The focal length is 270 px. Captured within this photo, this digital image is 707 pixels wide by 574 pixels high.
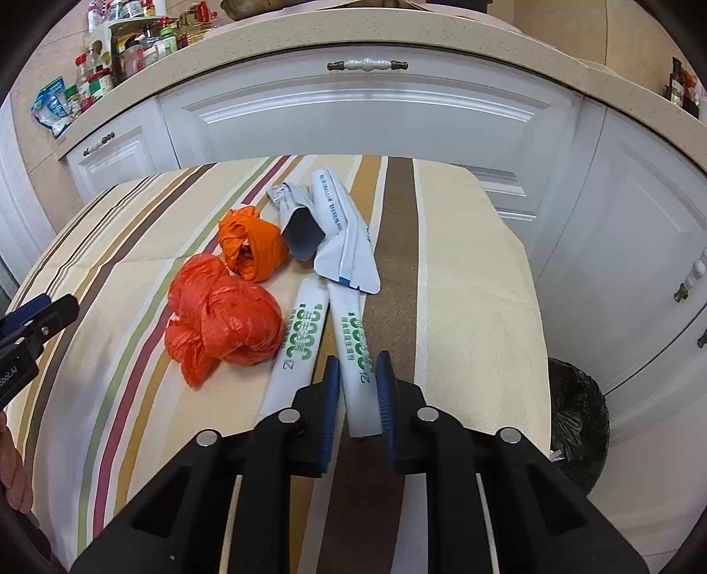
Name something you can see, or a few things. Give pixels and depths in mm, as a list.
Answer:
- black-lined waste bin [575,411]: 334 mm
- striped tablecloth [464,274]: 168 mm
- orange bag [252,243]: 143 mm
- crumpled red plastic bag [226,318]: 102 mm

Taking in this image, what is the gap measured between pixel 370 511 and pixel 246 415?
0.07 meters

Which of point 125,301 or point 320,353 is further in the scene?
point 125,301

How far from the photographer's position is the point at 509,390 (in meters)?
0.12

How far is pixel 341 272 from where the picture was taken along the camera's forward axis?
14.9cm

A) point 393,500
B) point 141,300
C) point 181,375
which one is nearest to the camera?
point 393,500

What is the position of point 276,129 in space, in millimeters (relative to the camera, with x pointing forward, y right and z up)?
(387, -138, 287)

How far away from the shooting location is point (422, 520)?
8.1 centimetres

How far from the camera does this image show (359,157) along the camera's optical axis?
302mm

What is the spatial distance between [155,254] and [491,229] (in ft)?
0.98

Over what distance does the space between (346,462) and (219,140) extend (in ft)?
1.73

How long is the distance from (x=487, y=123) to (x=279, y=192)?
399 millimetres

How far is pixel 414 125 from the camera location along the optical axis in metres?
0.38

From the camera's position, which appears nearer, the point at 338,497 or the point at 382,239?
the point at 338,497

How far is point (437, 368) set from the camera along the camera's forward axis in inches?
5.02

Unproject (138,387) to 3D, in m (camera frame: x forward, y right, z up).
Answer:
(0.119, -0.134, -0.055)

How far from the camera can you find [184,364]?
4.38 inches

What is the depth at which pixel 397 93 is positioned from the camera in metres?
0.34
